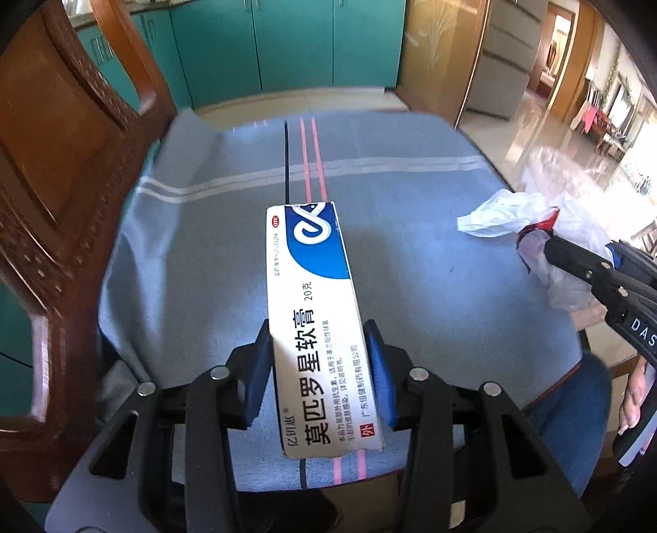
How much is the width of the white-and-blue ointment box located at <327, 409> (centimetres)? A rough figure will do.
4
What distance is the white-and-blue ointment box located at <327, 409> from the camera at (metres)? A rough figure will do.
0.09
